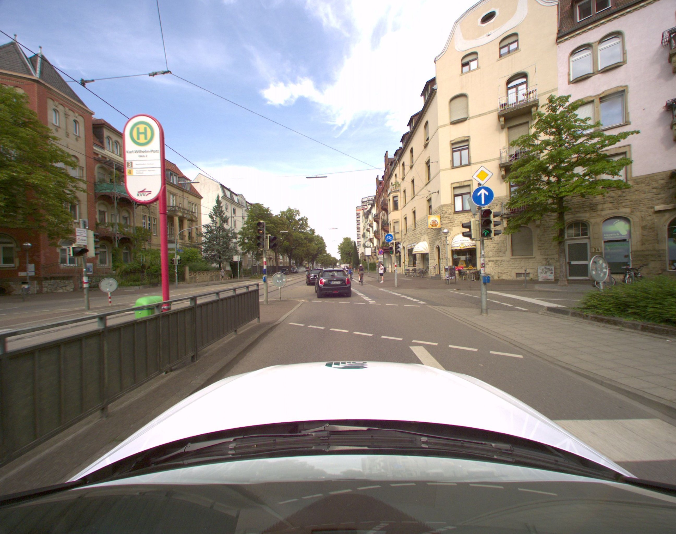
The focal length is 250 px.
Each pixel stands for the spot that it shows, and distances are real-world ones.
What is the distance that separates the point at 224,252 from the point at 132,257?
10.9m

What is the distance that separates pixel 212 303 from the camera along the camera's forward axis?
4.36m

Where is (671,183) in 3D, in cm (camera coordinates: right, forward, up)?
(1700, 1308, 419)

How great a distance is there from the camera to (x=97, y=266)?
24.8 m

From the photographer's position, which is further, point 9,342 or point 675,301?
point 675,301

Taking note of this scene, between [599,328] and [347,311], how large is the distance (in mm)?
6124

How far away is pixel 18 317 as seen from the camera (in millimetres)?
9641

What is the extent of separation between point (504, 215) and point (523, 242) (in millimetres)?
2340

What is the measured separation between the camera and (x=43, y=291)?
65.7 ft

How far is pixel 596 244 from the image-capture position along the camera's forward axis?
49.2ft

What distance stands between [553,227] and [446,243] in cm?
563

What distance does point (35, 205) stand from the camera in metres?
16.6

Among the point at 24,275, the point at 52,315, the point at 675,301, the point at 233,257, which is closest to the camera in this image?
the point at 675,301

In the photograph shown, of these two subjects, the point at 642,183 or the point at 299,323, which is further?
the point at 642,183

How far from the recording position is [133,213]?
95.6 feet

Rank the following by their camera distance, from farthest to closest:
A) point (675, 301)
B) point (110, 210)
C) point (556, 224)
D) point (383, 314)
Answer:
point (110, 210) → point (556, 224) → point (383, 314) → point (675, 301)

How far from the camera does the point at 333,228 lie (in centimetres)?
4996

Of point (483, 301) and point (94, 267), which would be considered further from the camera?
point (94, 267)

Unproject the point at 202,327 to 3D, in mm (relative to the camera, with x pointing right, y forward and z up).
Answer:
(-2221, 3997, -964)

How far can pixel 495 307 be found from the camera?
868 cm

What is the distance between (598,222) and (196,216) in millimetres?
47920

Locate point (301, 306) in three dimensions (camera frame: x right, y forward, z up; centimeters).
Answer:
(-159, 985, -157)

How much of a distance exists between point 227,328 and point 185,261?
29227 mm
